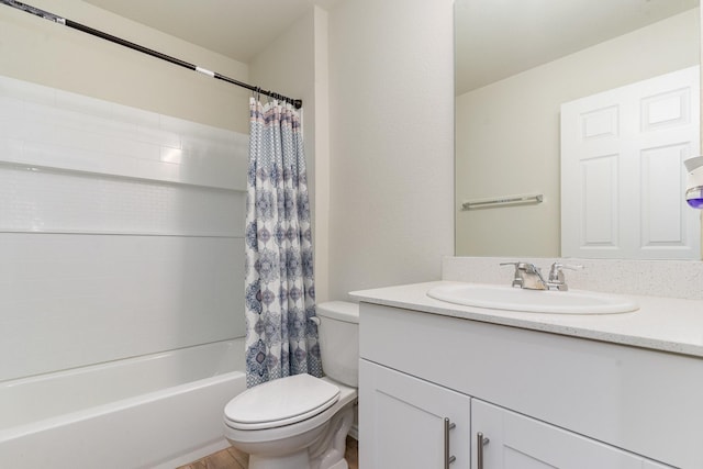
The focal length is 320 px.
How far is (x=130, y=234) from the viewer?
6.59ft

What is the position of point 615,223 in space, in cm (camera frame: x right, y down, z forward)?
(86, -4, 104)

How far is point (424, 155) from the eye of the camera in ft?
5.07

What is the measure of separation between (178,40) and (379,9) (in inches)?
62.6

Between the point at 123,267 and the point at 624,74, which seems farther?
the point at 123,267

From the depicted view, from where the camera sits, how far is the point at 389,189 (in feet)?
5.57

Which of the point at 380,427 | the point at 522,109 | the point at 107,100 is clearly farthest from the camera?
the point at 107,100

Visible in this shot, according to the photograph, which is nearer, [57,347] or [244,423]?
[244,423]

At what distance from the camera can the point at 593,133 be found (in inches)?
42.7

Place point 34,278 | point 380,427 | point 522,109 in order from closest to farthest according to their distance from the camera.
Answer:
point 380,427
point 522,109
point 34,278

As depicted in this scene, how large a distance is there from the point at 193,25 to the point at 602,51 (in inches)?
94.7

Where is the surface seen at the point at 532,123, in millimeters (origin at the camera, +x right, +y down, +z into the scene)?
(700, -430, 1239)

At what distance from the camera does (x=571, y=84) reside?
1.14 meters

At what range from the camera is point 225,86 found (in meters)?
2.60

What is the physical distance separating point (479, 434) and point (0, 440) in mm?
1596

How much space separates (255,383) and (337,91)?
175 centimetres

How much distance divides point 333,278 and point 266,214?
23.4 inches

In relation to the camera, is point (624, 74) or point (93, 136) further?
point (93, 136)

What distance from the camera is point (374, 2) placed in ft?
5.82

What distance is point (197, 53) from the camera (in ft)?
8.14

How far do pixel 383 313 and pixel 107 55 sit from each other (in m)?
2.46

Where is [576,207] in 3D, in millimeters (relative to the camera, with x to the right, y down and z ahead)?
(789, -96, 1124)

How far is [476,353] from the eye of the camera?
79 cm
